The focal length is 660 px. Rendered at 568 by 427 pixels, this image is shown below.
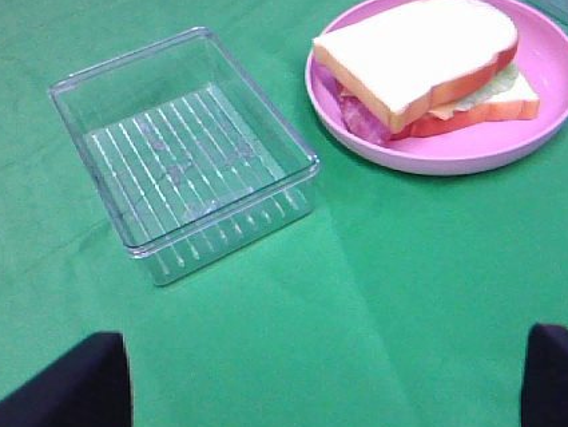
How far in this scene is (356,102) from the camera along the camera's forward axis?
50.3 cm

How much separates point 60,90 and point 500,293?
1.151ft

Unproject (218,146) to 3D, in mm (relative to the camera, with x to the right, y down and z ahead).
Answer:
(-51, -52, 514)

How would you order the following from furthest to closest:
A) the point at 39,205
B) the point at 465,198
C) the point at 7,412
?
1. the point at 39,205
2. the point at 465,198
3. the point at 7,412

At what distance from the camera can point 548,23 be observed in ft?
1.71

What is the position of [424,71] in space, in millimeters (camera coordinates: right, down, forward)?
(101, -102, 466)

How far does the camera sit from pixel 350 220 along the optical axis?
0.46m

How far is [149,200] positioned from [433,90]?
0.719 feet

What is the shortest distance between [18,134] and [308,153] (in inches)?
10.20

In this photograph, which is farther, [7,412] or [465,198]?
[465,198]

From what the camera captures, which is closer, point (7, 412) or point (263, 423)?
point (7, 412)

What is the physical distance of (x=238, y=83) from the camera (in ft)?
1.66

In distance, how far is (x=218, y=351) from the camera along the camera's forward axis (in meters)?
0.40

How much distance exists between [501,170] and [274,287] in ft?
0.61

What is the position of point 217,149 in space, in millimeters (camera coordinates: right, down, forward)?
(-52, -50, 513)

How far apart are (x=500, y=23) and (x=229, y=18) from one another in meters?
0.26

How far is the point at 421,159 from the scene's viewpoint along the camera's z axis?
44.8 cm

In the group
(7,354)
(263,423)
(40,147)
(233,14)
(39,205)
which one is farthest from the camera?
(233,14)

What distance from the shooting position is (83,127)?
53.8 centimetres

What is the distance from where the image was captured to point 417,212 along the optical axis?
45.2 cm

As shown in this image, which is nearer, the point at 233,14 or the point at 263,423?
the point at 263,423

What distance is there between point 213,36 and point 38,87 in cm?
16.9

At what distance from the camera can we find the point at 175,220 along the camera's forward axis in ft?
1.55
